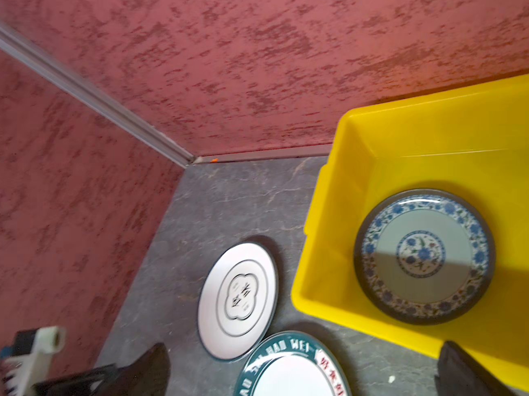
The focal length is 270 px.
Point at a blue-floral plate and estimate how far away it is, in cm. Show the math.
Position in the image: (424, 244)
Opposite edges: (424, 189), (424, 323)
Size in pixels = 323 − 189 = 134 px
True size ≈ 14.6 cm
Distance = focal length × true size ÷ size in pixels = 270 × 14.6 ÷ 134 = 29.4 cm
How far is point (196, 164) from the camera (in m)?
0.770
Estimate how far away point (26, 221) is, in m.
0.583
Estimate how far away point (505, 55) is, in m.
0.275
